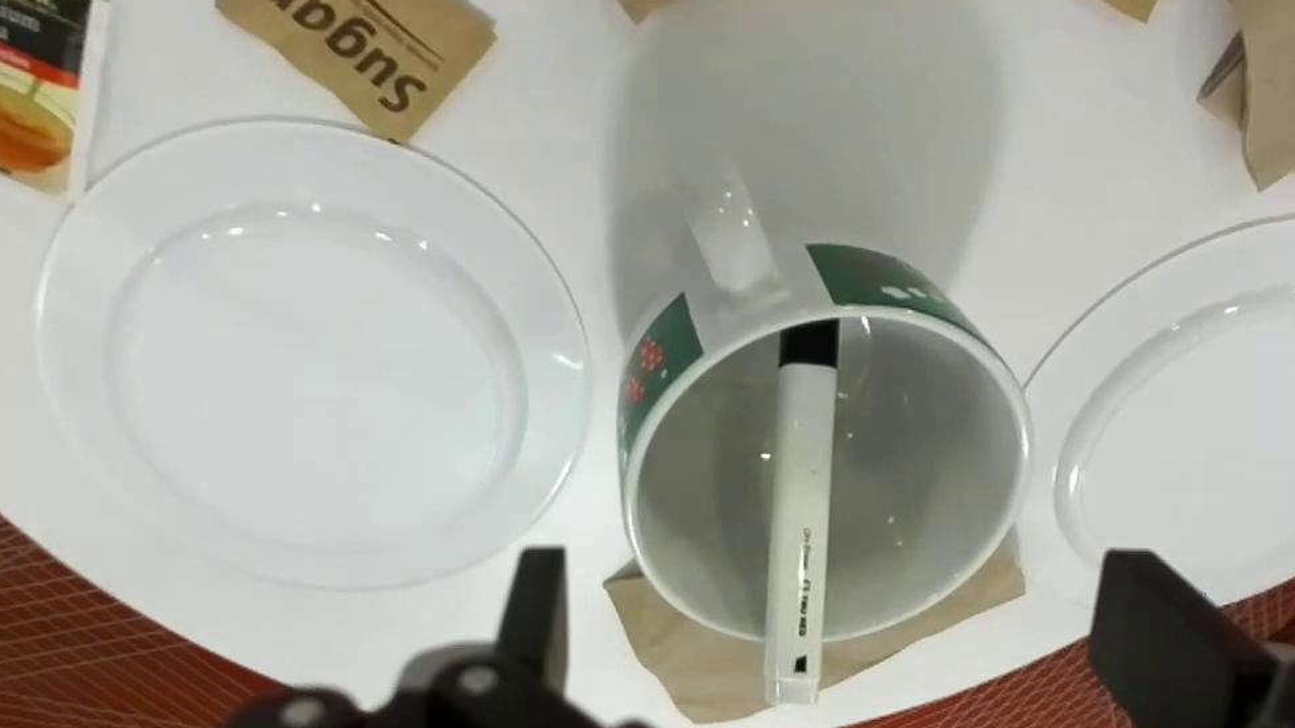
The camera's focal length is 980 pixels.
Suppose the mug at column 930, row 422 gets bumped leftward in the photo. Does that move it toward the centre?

yes

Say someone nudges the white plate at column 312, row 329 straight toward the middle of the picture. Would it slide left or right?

right

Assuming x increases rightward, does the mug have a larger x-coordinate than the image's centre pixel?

yes

